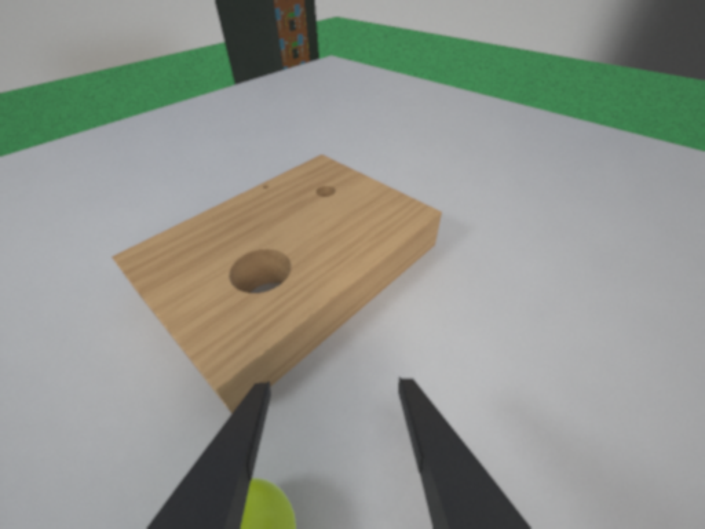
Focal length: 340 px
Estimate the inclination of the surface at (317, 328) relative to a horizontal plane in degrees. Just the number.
90
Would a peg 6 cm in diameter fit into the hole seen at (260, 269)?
No
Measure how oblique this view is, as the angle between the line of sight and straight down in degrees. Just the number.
45
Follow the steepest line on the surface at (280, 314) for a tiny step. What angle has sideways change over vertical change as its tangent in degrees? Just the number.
90
